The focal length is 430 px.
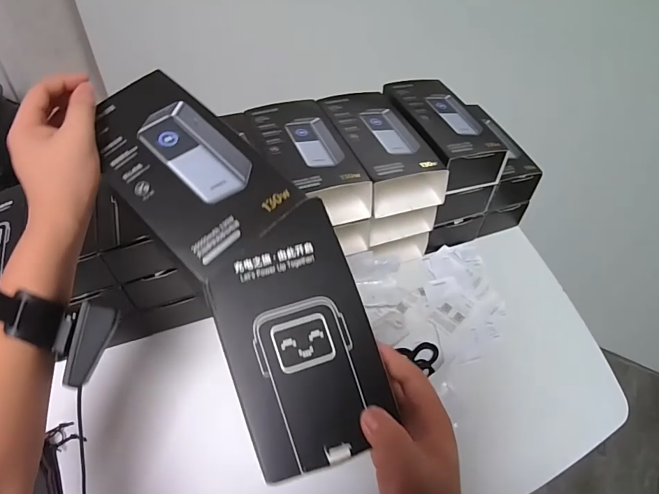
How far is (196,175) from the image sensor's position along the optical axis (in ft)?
0.988

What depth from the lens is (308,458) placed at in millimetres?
248

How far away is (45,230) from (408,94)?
499 mm

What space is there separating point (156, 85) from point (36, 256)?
0.573 ft

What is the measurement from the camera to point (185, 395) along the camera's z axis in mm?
482

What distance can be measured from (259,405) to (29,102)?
10.81 inches

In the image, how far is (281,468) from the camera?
0.795 feet

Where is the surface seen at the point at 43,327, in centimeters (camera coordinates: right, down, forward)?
(-20.2, 5.5, 25.4)

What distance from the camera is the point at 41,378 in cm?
25.1

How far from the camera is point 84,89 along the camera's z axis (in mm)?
279

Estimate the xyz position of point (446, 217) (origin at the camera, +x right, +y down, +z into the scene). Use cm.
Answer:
(16.3, -4.2, 58.2)

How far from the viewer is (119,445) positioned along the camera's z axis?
427 mm

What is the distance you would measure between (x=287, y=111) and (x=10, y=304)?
1.367ft

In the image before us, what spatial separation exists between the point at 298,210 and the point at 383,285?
0.319 m

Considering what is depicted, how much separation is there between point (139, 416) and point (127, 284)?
6.55 inches

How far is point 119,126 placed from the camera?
304 millimetres

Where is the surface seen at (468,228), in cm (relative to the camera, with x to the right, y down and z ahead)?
(21.6, -3.1, 63.9)

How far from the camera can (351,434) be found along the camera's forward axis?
10.19 inches
